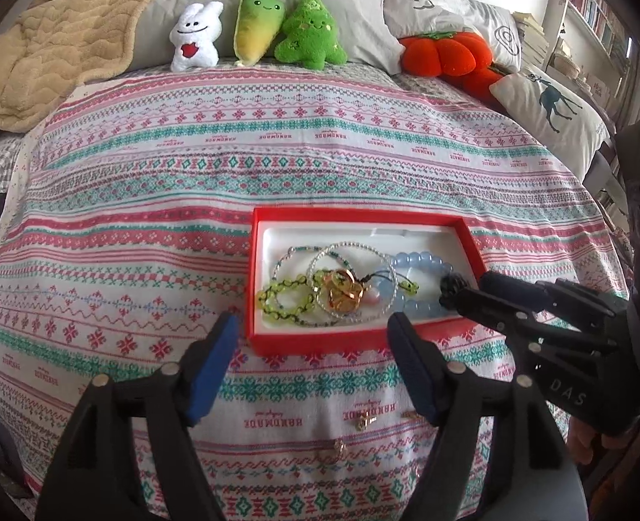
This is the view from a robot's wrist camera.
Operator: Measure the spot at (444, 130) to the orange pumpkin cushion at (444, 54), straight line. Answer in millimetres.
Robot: 412 millimetres
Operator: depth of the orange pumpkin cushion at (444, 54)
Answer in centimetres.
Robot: 48.5 centimetres
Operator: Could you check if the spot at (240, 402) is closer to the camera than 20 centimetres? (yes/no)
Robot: yes
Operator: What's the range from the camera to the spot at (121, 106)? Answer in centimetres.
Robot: 26.5 centimetres
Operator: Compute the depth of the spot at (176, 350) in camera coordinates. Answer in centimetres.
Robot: 14.7 centimetres
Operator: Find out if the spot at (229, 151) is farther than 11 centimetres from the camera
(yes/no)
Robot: yes
